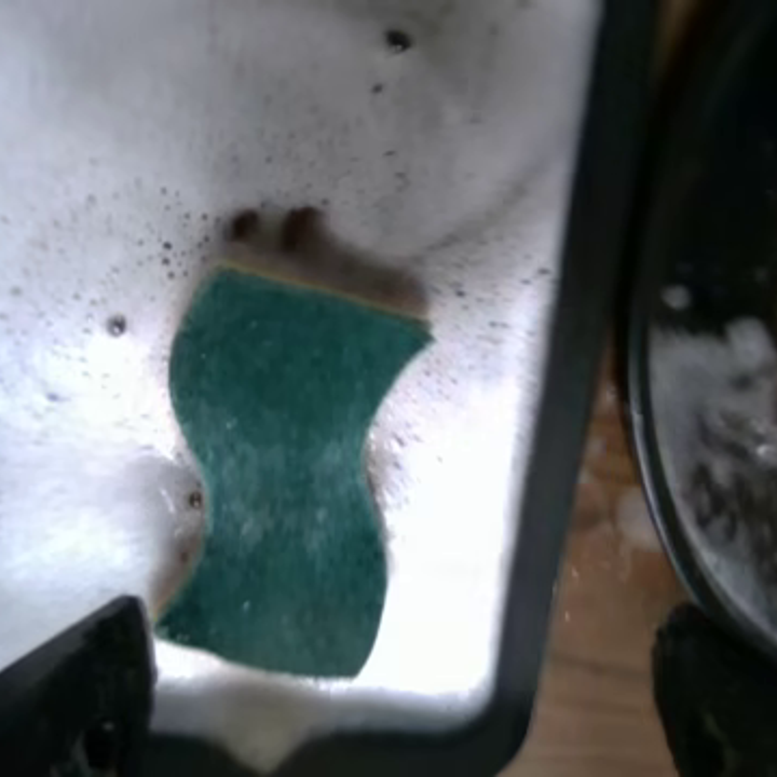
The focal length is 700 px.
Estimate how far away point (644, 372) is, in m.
0.239
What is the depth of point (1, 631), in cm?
21.1
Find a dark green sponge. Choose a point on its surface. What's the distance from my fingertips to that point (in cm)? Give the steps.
Where the fingertips would meet: at (398, 638), depth: about 9.5 cm
Dark green sponge: at (292, 355), depth: about 19.7 cm
Ahead = object depth - fingertip depth = 19.7 - 9.5 = 10.2 cm
Right of the fingertips: about -3.1 cm
Down from the fingertips: about -4.4 cm
Straight-line distance = sqrt(ahead^2 + right^2 + down^2) = sqrt(10.2^2 + (-3.1)^2 + (-4.4)^2) = 11.5 cm
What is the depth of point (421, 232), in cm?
21.3
